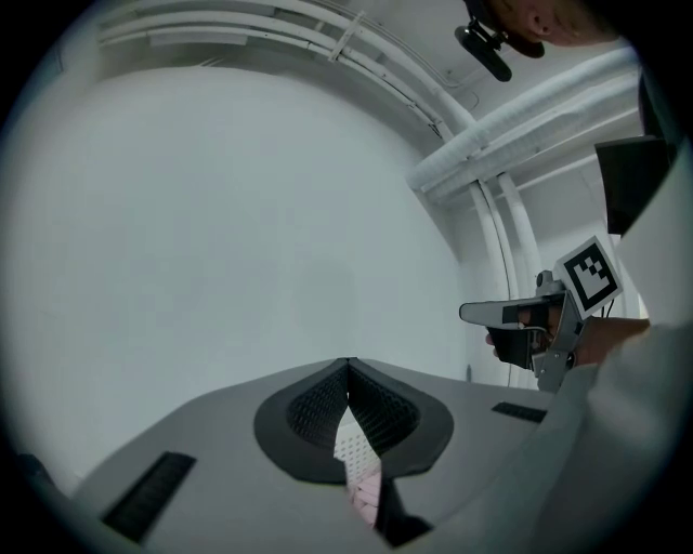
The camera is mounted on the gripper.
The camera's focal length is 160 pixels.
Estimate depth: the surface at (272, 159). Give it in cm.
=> 49.5
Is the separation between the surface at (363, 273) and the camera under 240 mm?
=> No.
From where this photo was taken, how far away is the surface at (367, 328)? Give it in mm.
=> 558
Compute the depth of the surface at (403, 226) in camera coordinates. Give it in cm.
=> 77.9
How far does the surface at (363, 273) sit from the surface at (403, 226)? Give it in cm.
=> 37.8
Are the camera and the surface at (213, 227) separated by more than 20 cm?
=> Yes.
